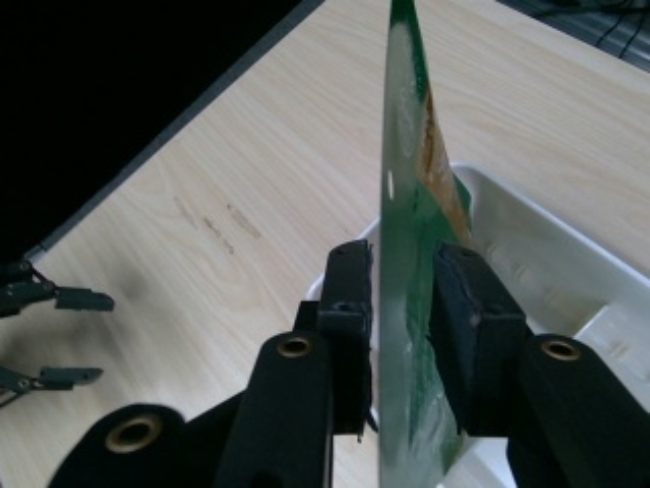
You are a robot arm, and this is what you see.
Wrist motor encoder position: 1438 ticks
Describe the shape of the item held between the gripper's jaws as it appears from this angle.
It looks thin and flat, seen nearly edge-on and narrowing towards the top.
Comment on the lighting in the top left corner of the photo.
Very dark, almost black
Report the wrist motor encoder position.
1438 ticks
how far between the tray at [586, 271] and pixel [315, 145]
0.249 m
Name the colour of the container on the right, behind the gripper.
White
